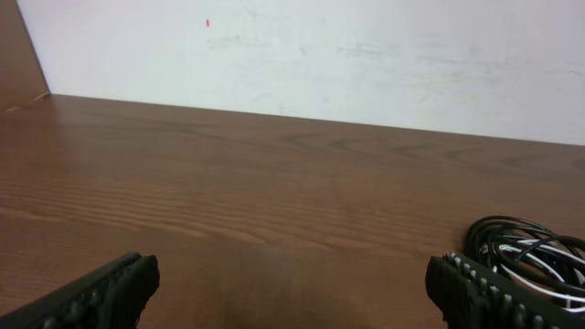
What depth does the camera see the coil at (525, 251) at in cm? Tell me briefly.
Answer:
From the lens, the coil at (525, 251) is about 31.3 centimeters away.
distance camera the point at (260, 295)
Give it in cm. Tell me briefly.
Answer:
Measured from the camera, the point at (260, 295) is 26.7 centimeters away.
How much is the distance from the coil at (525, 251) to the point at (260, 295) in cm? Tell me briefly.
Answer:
The distance of the coil at (525, 251) from the point at (260, 295) is about 28.1 centimeters.
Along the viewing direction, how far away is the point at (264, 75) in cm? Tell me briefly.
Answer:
From the viewpoint of this photo, the point at (264, 75) is 58.0 centimeters away.
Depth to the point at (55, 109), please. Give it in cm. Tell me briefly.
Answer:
The point at (55, 109) is at a depth of 56.3 centimeters.
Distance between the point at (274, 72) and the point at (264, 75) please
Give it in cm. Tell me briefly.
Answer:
The distance of the point at (274, 72) from the point at (264, 75) is about 2.1 centimeters.
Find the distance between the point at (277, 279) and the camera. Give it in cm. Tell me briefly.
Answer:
The camera is separated from the point at (277, 279) by 28.3 centimeters.
